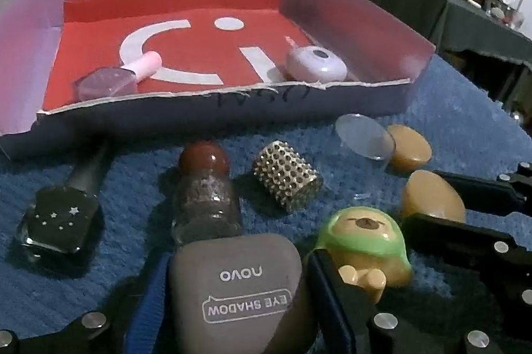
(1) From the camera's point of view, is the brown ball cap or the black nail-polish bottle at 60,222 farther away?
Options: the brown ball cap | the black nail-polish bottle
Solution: the brown ball cap
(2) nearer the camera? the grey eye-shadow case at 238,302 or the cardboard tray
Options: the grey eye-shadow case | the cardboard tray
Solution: the grey eye-shadow case
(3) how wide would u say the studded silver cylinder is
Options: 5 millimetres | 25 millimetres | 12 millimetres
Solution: 25 millimetres
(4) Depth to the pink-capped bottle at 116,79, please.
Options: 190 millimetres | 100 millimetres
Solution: 190 millimetres
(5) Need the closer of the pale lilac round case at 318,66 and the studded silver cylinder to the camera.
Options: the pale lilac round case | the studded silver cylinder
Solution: the studded silver cylinder
